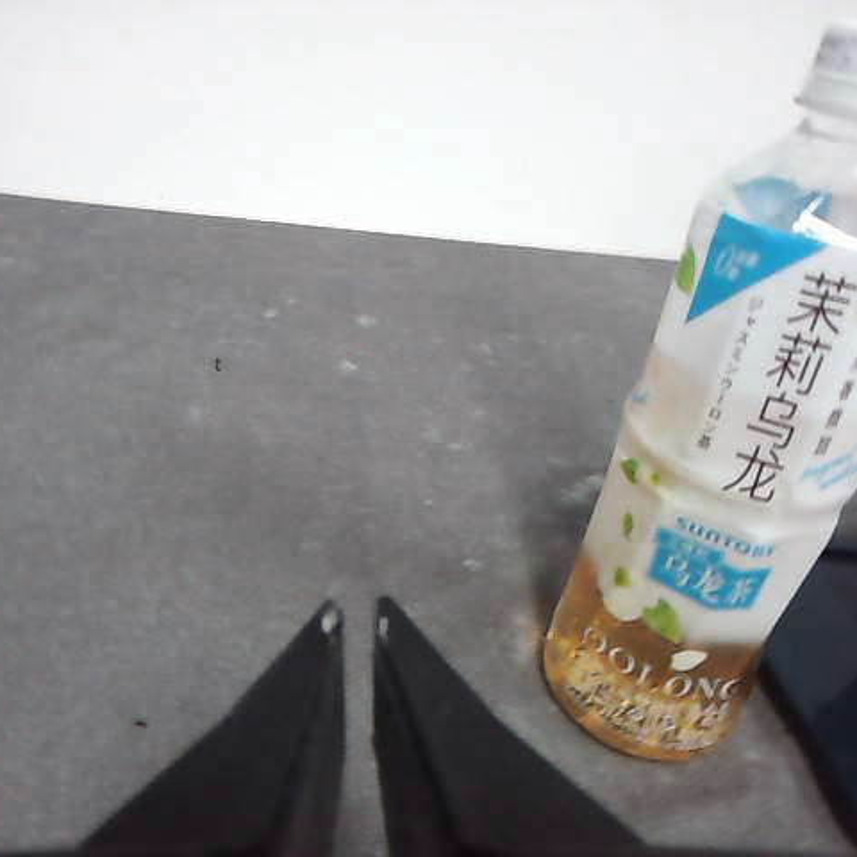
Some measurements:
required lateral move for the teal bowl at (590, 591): Not found.
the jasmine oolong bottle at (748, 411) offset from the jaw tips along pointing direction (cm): 8.6
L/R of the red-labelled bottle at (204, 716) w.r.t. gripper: Can't see any red-labelled bottle.
